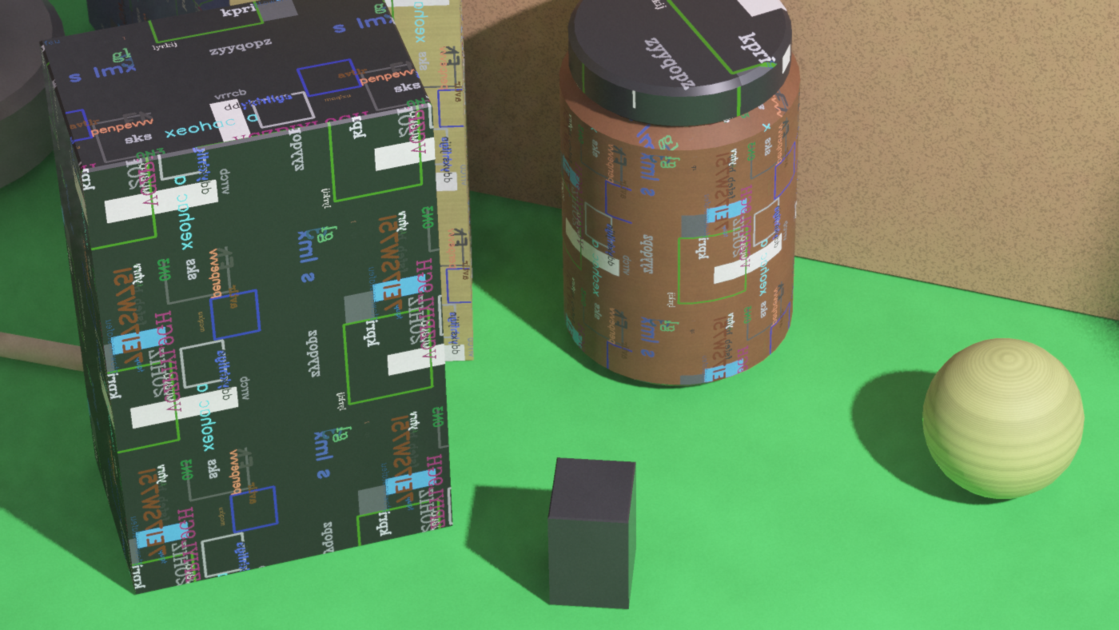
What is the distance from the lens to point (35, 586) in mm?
1103

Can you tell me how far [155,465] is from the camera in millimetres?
1068

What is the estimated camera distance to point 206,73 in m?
1.03

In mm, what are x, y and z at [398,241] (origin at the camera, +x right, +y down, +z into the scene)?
(-46, -21, 1041)

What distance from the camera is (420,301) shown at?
3.471 ft

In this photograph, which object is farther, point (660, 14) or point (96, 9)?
point (96, 9)

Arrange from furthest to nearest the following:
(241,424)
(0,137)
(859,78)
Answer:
(0,137), (859,78), (241,424)

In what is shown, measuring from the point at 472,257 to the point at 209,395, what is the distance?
182 millimetres

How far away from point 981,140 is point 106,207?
30.3 cm

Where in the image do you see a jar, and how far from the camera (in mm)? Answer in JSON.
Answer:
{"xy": [678, 185], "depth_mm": 1106}

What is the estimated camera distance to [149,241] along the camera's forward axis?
39.95 inches

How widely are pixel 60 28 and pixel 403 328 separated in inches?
10.33

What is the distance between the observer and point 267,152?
1007 mm

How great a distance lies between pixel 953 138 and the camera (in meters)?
1.16

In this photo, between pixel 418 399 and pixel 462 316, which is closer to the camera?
pixel 418 399

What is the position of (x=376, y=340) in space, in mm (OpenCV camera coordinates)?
(-54, 8, 1062)

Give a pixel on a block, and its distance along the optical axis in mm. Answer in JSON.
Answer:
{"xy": [592, 532], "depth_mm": 1072}

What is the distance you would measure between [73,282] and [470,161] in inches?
7.40

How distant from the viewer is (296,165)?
101.3 centimetres
